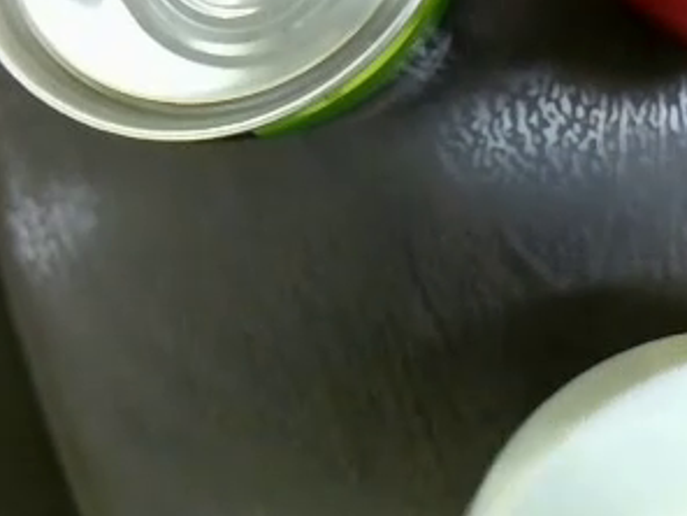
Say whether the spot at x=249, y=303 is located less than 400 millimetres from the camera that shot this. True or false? true
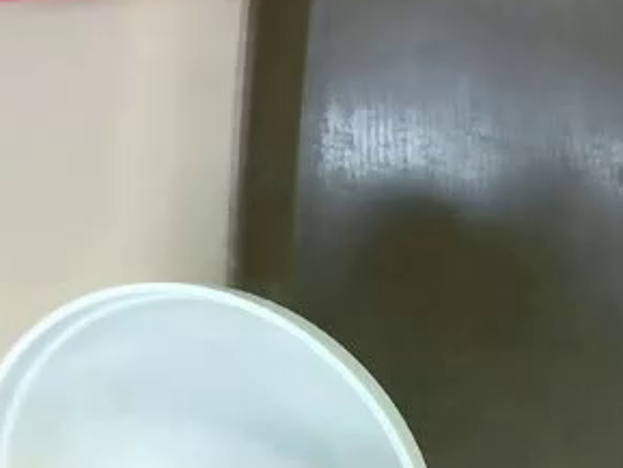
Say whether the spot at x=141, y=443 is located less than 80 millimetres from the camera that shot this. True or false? false
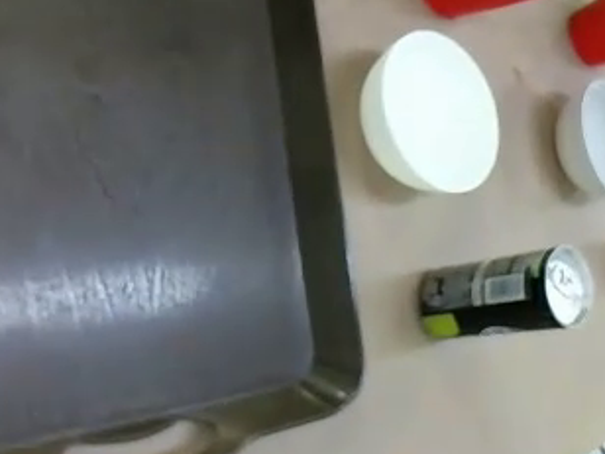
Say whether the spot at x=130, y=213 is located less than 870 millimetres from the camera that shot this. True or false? true
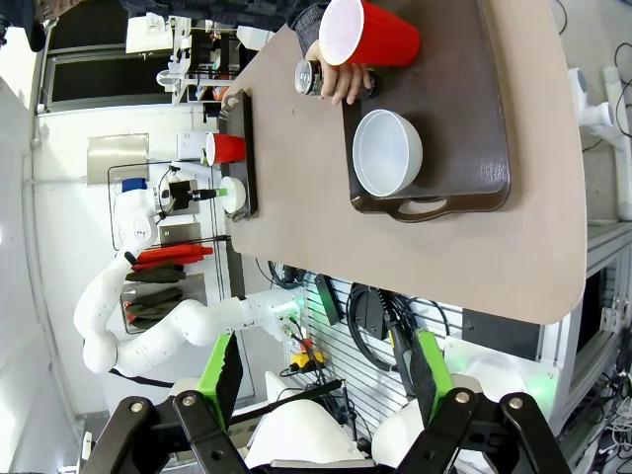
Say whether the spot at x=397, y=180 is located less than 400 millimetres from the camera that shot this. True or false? false
